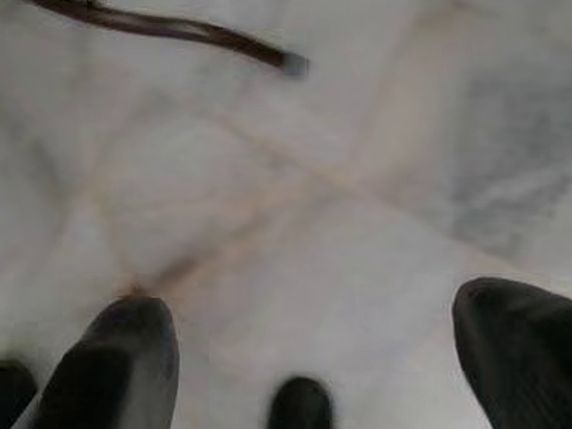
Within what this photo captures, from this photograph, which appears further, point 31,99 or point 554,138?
point 31,99

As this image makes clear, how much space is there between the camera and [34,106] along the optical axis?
0.786 m

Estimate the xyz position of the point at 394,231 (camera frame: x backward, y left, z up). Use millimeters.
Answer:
(-677, -117, -19)

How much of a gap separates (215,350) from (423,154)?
31.4 centimetres

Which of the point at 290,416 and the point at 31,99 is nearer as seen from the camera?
the point at 290,416

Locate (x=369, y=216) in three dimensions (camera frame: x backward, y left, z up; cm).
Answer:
(-68.3, -9.1, -0.3)

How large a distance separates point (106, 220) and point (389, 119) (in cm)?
34.7

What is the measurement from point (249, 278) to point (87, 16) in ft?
1.048

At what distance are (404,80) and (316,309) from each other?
0.281 m

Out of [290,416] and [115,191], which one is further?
[115,191]

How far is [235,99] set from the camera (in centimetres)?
73.0

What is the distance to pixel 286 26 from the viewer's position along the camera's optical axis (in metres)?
0.754

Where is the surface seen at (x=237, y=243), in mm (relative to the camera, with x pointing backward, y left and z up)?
(-688, 55, -33)

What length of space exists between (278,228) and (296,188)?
5.0cm

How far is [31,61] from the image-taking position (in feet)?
2.660

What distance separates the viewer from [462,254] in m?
0.666

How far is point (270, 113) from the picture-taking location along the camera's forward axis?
0.721m

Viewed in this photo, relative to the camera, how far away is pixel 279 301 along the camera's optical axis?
2.200ft

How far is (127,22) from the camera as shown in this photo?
0.627 meters

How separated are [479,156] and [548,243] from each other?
0.117 m

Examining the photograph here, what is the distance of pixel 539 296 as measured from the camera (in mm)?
88
